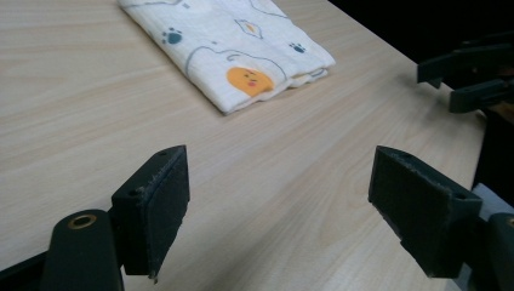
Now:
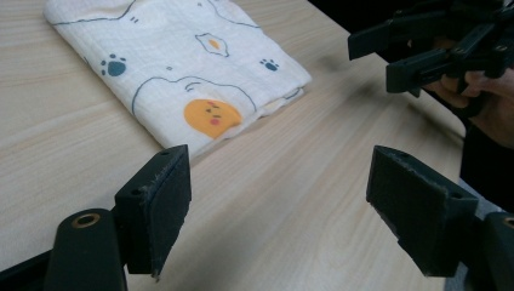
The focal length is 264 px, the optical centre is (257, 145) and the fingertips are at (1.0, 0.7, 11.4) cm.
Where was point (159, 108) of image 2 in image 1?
[208, 69]
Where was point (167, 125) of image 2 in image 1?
[214, 81]
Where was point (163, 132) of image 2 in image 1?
[210, 86]
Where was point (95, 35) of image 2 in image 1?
[158, 14]
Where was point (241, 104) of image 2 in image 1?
[274, 74]
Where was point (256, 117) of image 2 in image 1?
[286, 85]
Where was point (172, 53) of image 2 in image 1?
[217, 32]
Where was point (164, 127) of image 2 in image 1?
[211, 83]
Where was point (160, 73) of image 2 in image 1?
[208, 44]
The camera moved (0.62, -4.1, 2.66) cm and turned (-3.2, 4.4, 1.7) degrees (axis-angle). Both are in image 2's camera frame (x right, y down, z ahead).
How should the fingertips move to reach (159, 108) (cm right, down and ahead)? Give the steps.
Match in image 1: (208, 69)
Lens distortion: small
Without the rotation = (208, 69) rotated by (3.2, -4.4, -1.7) degrees = (183, 53)
Parallax in y = 53 - 108 = -55 px
Pixels from centre = 53 - 145 = -92 px
Depth = (focal length * move down - pixels from centre * move ahead) / parallax = (264 * (-4.1) - (-92) * 2.66) / (-55) = (-1082.4 - (-244.72)) / (-55) = -837.68 / (-55) = 15.2 cm
Right of the camera = (x - centre x) * depth / focal length = (159 - 257) * 15.2 / 264 = -5.6 cm
Down from the camera = (y - centre y) * depth / focal length = (108 - 145) * 15.2 / 264 = -2.1 cm
Offset = (right, down, depth) - fingertips = (-5.6, -2.1, 15.2) - (1.0, 0.7, 11.4) = (-6.6, -2.8, 3.8) cm
If I closed now, would that point be between the fingertips? no
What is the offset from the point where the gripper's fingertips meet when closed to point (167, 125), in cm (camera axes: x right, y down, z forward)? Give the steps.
Match in image 1: (214, 81)
Lens distortion: small
Without the rotation = (214, 81) rotated by (3.2, -4.4, -1.7) degrees = (190, 66)
Parallax in y = 66 - 125 = -59 px
Pixels from centre = 66 - 145 = -79 px
Depth = (focal length * move down - pixels from centre * move ahead) / parallax = (264 * (-4.1) - (-79) * 2.66) / (-59) = (-1082.4 - (-210.14)) / (-59) = -872.26 / (-59) = 14.8 cm
Right of the camera = (x - centre x) * depth / focal length = (167 - 257) * 14.8 / 264 = -5.0 cm
Down from the camera = (y - centre y) * depth / focal length = (125 - 145) * 14.8 / 264 = -1.1 cm
Offset = (right, down, depth) - fingertips = (-5.0, -1.1, 14.8) - (1.0, 0.7, 11.4) = (-6.0, -1.8, 3.4) cm
If I closed now, would that point be between the fingertips? no
